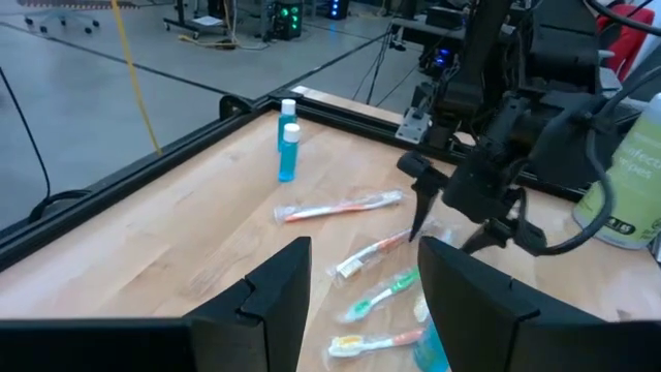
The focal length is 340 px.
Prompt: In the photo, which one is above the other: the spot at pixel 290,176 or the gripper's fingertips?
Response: The spot at pixel 290,176 appears above the gripper's fingertips in the photo.

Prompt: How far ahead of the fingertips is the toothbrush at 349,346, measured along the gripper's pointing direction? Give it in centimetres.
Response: The toothbrush at 349,346: 15 cm.

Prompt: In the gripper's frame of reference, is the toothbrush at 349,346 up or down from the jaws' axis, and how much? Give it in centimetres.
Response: Shift 20 cm down to line up.

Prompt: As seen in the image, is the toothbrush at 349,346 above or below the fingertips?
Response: In the image, the toothbrush at 349,346 is below the fingertips.

